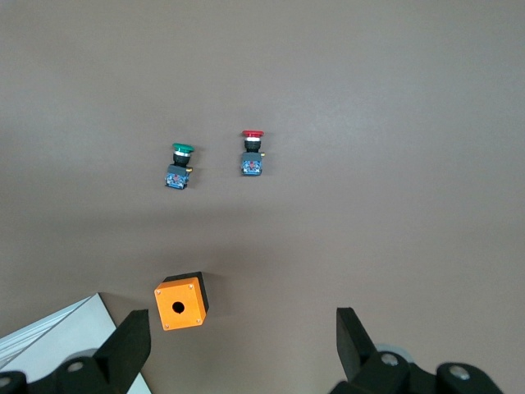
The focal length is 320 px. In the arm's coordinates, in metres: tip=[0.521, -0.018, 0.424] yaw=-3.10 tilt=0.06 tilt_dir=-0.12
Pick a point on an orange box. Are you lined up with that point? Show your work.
Orange box: pixel (181, 297)
Going straight down, the gripper lands at: (269, 205)
Offset right in the picture ≈ -0.157 m
Offset up in the picture ≈ -0.156 m
Picture right, in the arm's axes = (cos(yaw), sin(yaw)) = (cos(-3.10), sin(-3.10)) = (-0.999, -0.042)
Picture up, in the arm's axes = (-sin(yaw), cos(yaw)) = (0.042, -0.999)
Move = offset right × picture right + offset up × picture up = -0.157 × (-0.999, -0.042) + (-0.156) × (0.042, -0.999) = (0.150, 0.162) m
Target = tip + move = (0.521, -0.018) + (0.150, 0.162) = (0.671, 0.144) m
Length of the move = √(0.150² + 0.162²) = 0.221 m
Lined up (within 0.02 m)? 0.221 ≥ 0.02, so no
